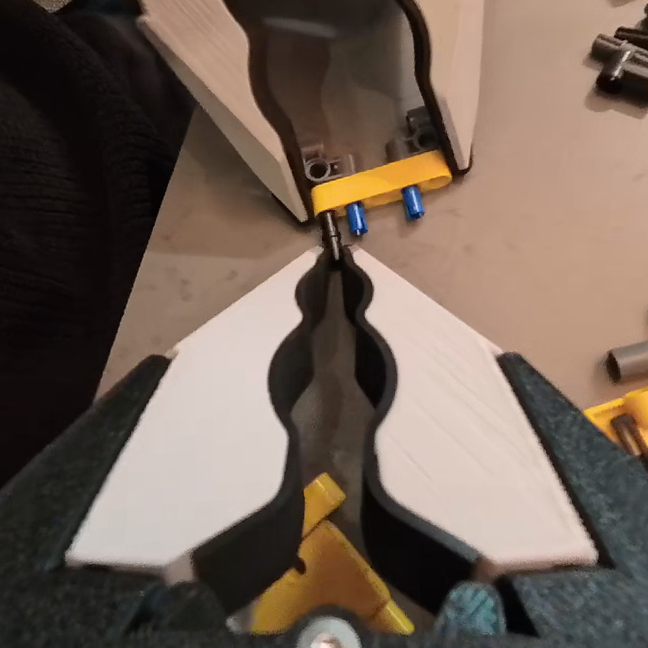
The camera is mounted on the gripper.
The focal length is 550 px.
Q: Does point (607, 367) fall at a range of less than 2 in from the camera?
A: No
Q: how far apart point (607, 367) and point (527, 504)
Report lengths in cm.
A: 7.5 cm
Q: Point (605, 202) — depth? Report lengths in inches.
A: 5.5 in
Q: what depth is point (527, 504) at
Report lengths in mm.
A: 71 mm
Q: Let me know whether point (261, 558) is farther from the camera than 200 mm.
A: No
